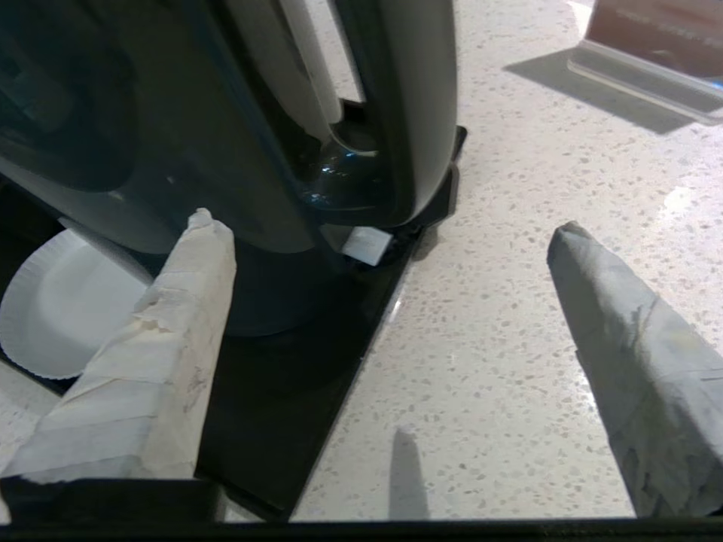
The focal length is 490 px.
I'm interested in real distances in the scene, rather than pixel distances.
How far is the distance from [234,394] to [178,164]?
133 mm

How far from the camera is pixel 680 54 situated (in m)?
0.275

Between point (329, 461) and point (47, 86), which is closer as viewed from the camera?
point (47, 86)

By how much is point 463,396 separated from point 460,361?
1.6 centimetres

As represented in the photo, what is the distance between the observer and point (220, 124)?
0.446 ft

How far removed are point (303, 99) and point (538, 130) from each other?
179 millimetres

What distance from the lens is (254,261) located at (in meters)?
0.191

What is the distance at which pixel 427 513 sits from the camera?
0.207 m

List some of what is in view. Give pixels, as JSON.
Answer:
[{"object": "handle", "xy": [412, 114]}]

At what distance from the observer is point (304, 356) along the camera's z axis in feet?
0.783

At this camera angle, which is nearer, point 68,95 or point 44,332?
point 68,95

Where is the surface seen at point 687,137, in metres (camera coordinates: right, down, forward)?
(0.178, -0.073, 0.265)

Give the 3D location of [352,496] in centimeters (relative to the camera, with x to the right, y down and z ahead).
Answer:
(-0.4, 10.0, 21.3)

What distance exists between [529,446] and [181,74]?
7.70 inches

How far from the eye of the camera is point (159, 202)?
0.501ft

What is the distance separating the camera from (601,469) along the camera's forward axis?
0.669 feet

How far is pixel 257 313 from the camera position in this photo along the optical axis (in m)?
0.226

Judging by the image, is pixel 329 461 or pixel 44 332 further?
pixel 44 332
